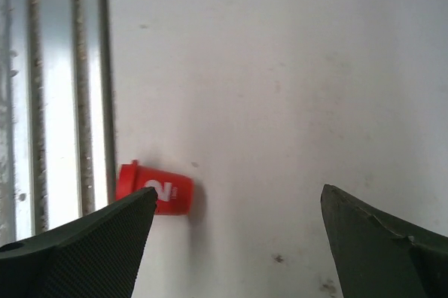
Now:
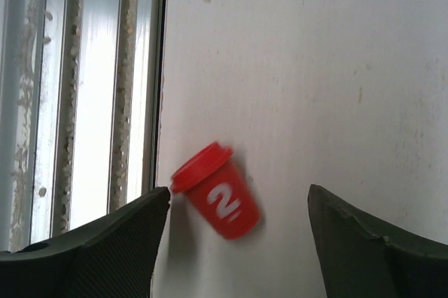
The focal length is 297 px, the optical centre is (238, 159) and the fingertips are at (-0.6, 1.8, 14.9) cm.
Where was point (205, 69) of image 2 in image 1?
[149, 81]
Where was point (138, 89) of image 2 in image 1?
[96, 104]
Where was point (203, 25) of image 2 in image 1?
[143, 47]
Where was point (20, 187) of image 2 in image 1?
[3, 195]
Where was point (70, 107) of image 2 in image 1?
[39, 125]
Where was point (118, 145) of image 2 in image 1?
[83, 152]
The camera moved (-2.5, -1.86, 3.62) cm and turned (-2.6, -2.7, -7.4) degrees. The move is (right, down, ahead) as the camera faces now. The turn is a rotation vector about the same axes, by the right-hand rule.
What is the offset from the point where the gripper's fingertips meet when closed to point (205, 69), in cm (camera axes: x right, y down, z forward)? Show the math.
Match in image 1: (149, 81)
Lens distortion: small
With the camera's turn undone = (149, 81) rotated by (2.6, 2.7, 7.4) degrees = (175, 57)
Disparity in x = 175 - 205 = -30 px
Pixels from centre = 175 - 238 = -63 px
Depth = (focal length * move right - pixels from centre * move ahead) / disparity = (297 * (-2.5) - (-63) * 3.62) / (-30) = (-742.5 - (-228.06)) / (-30) = -514.44 / (-30) = 17.1 cm
Right of the camera = (x - centre x) * depth / focal length = (205 - 238) * 17.1 / 297 = -1.9 cm
Down from the camera = (y - centre y) * depth / focal length = (69 - 159) * 17.1 / 297 = -5.2 cm
From the fingertips = (right, down, depth) - fingertips = (-1.9, -5.2, 17.1) - (-0.6, 1.8, 14.9) = (-1.3, -7.0, 2.2) cm
Is that point where the fingertips would close? no
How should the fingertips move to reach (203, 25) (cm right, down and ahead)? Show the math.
Match in image 1: (143, 47)
Lens distortion: small
With the camera's turn undone = (143, 47) rotated by (2.6, 2.7, 7.4) degrees = (173, 22)
Disparity in x = 173 - 203 = -30 px
Pixels from centre = 173 - 238 = -65 px
Depth = (focal length * move right - pixels from centre * move ahead) / disparity = (297 * (-2.5) - (-65) * 3.62) / (-30) = (-742.5 - (-235.3)) / (-30) = -507.2 / (-30) = 16.9 cm
Right of the camera = (x - centre x) * depth / focal length = (203 - 238) * 16.9 / 297 = -2.0 cm
Down from the camera = (y - centre y) * depth / focal length = (25 - 159) * 16.9 / 297 = -7.6 cm
From the fingertips = (right, down, depth) - fingertips = (-2.0, -7.6, 16.9) - (-0.6, 1.8, 14.9) = (-1.4, -9.4, 2.0) cm
Is that point where the fingertips would close? no
